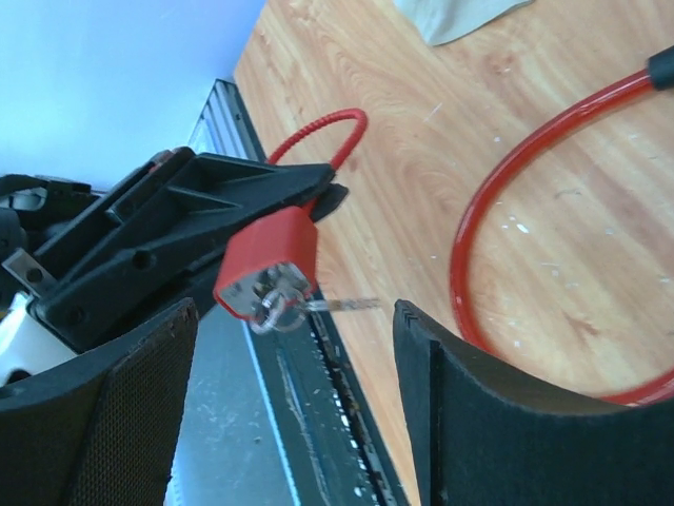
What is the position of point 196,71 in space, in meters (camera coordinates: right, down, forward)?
(-0.232, -0.299, 0.731)

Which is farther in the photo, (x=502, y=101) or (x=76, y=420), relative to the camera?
(x=502, y=101)

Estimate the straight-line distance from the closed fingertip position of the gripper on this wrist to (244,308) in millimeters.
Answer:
18

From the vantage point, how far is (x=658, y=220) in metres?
0.26

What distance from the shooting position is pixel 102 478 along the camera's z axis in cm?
7.4

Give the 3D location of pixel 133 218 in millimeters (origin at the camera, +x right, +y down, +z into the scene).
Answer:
(-88, -15, 192)

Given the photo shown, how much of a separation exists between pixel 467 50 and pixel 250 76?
0.40m

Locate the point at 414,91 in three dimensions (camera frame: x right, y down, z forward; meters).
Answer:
(0.069, -0.145, 0.409)

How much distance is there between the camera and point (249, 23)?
0.70m

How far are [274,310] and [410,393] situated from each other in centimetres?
5.1

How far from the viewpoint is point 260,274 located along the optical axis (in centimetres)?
14.4

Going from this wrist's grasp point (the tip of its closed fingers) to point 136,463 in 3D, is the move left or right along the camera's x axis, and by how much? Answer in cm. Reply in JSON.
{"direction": "left", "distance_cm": 2.6}

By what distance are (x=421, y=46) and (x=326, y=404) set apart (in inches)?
14.09

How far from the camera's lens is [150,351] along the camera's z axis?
0.326 feet

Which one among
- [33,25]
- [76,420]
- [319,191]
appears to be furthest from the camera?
[33,25]

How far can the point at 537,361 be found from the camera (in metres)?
0.31

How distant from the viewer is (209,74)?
0.74m

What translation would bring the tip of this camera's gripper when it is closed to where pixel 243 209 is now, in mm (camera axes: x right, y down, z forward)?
(-24, -36, 32)

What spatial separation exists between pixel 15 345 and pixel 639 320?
312 mm

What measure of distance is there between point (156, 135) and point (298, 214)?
0.74 m

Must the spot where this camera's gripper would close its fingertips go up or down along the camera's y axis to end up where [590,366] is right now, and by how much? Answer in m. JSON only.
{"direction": "down", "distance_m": 0.050}

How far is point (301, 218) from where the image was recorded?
160 mm

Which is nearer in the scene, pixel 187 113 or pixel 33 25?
pixel 33 25

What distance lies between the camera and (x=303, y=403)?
500 millimetres

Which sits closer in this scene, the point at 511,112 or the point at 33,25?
the point at 511,112

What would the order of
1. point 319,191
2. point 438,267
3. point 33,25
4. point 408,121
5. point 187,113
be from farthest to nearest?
point 187,113, point 33,25, point 408,121, point 438,267, point 319,191

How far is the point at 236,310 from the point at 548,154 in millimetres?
251
